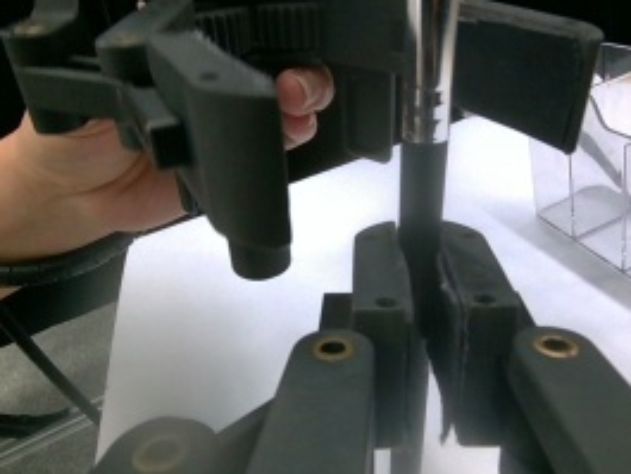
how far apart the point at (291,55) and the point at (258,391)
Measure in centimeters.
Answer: 19.1 cm
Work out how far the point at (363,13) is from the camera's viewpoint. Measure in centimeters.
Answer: 13.2 cm
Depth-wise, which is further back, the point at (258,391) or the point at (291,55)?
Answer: the point at (258,391)
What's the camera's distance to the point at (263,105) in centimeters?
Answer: 6.2 cm
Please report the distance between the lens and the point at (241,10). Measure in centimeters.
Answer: 15.1 cm
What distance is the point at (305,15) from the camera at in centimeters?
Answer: 14.9 cm
